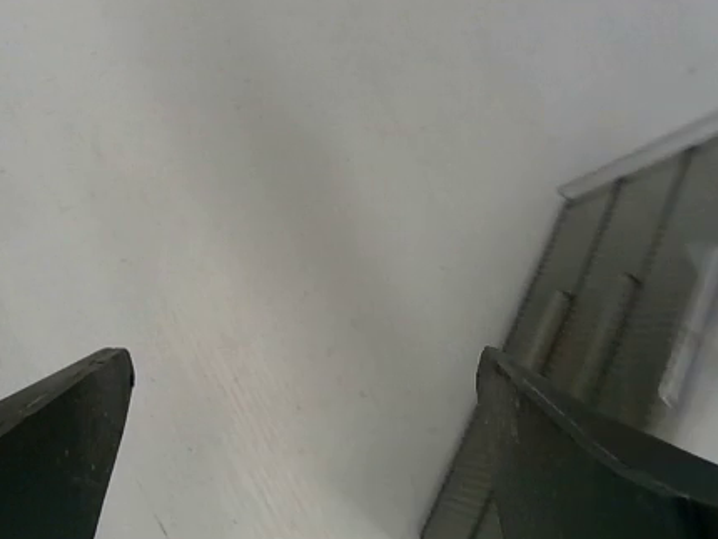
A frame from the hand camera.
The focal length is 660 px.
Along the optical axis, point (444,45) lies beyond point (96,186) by 3.7 inches.
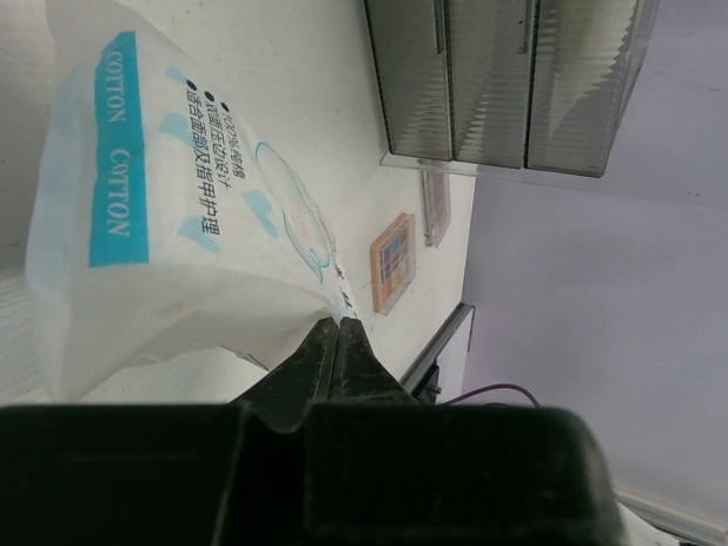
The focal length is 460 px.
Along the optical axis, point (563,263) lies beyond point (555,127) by 16.7 inches.
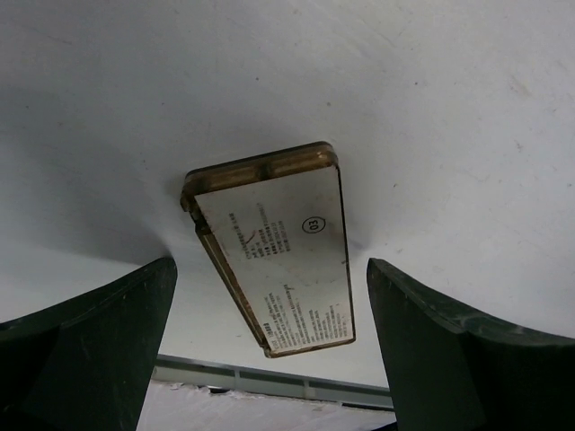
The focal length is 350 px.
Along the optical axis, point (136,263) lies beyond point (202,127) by 1.6 inches.
